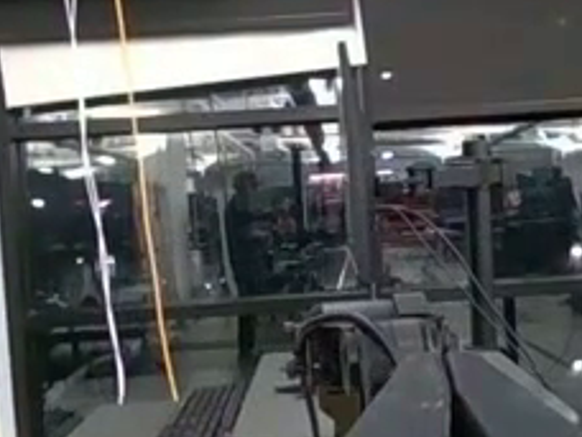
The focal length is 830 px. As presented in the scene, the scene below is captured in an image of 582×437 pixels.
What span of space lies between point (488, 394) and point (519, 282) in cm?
372.4

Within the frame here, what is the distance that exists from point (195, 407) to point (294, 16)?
2.534 meters

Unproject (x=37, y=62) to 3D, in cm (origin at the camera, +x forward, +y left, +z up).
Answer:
(374.2, 109.2, 67.6)

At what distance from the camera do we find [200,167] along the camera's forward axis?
373.3 centimetres

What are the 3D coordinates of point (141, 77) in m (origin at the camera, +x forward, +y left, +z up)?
(3.712, 0.639, 0.612)

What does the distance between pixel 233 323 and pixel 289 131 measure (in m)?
0.878

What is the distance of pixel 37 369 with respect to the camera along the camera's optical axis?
3.775m

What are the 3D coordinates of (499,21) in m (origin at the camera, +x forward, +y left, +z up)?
(3.579, -0.921, 0.864)

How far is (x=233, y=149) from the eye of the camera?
3.719m

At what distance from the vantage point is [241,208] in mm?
3716

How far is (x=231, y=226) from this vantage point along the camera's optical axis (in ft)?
12.196

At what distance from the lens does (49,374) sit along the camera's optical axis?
3776mm

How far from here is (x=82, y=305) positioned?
3768mm

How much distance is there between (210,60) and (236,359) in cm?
131.3

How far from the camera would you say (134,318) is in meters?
3.750

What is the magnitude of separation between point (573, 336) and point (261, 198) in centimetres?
154.6

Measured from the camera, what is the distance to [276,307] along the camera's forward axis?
362.2cm

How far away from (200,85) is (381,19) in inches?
33.29
